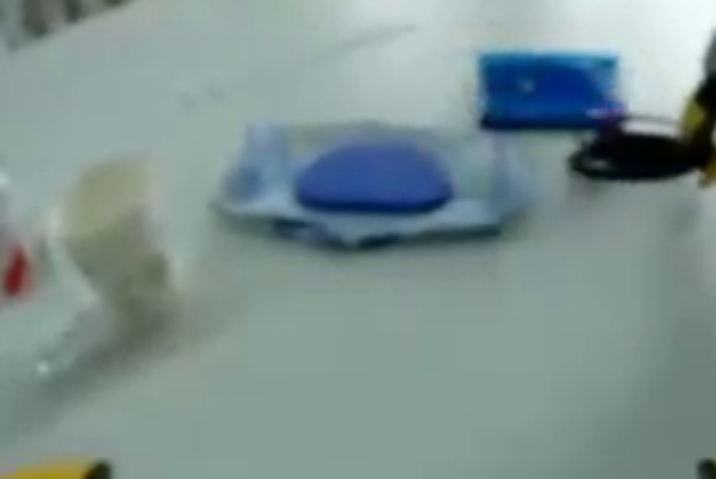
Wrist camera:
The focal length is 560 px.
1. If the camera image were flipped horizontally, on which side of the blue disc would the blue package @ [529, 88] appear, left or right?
left
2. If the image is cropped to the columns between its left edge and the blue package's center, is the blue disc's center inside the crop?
yes
